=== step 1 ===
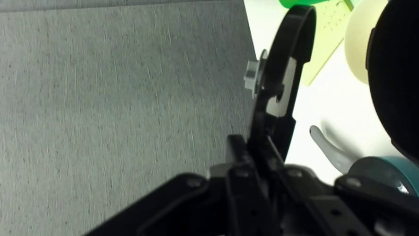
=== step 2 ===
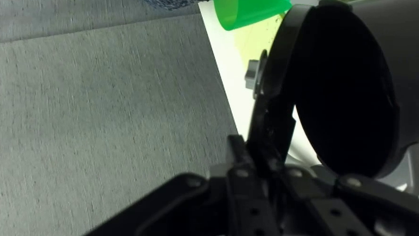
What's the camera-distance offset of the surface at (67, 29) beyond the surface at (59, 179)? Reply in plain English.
The surface at (67, 29) is farther from the camera than the surface at (59, 179) by 14.1 centimetres.
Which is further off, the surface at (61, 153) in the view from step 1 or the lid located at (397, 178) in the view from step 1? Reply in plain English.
Between the surface at (61, 153) in the view from step 1 and the lid located at (397, 178) in the view from step 1, the object deeper in the scene is the surface at (61, 153) in the view from step 1.
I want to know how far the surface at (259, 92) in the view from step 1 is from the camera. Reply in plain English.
Looking through the camera, the surface at (259, 92) in the view from step 1 is about 15.3 centimetres away.
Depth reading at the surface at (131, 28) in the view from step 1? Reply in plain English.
The surface at (131, 28) in the view from step 1 has a depth from the camera of 97.1 centimetres.
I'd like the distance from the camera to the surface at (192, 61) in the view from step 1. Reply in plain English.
Along the camera's viewing axis, the surface at (192, 61) in the view from step 1 is 96.6 centimetres out.
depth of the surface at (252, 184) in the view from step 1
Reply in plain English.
Judging by eye, the surface at (252, 184) in the view from step 1 is 11.9 centimetres from the camera.
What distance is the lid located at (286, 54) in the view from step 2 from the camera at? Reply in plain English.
The distance between the lens and the lid located at (286, 54) in the view from step 2 is 15.4 centimetres.
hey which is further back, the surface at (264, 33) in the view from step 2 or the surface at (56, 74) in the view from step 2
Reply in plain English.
Between the surface at (264, 33) in the view from step 2 and the surface at (56, 74) in the view from step 2, the object deeper in the scene is the surface at (56, 74) in the view from step 2.
